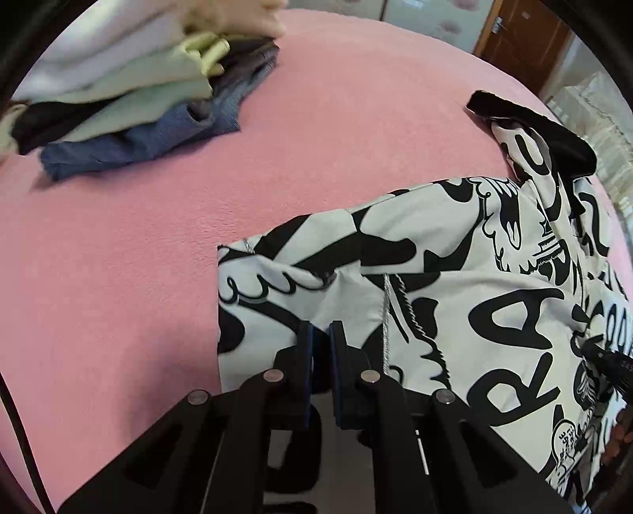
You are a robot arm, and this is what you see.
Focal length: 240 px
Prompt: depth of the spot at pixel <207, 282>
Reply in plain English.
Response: The depth of the spot at pixel <207, 282> is 14.5 cm.

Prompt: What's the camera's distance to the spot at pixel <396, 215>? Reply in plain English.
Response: The distance from the camera to the spot at pixel <396, 215> comes out to 15.4 cm.

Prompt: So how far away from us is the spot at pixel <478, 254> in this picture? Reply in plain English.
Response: The spot at pixel <478, 254> is at a depth of 14.6 cm.

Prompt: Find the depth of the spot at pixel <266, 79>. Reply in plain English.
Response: Relative to the camera, the spot at pixel <266, 79> sits at a depth of 24.1 cm.

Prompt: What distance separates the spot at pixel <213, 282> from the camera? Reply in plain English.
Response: The spot at pixel <213, 282> is at a depth of 14.4 cm.

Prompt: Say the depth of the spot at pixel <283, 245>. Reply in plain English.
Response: The estimated depth of the spot at pixel <283, 245> from the camera is 14.2 cm.

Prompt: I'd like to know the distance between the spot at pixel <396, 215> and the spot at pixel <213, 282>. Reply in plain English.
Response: The distance separating the spot at pixel <396, 215> and the spot at pixel <213, 282> is roughly 12.6 cm.

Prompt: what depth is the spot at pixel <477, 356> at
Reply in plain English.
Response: The spot at pixel <477, 356> sits 11.9 cm from the camera.

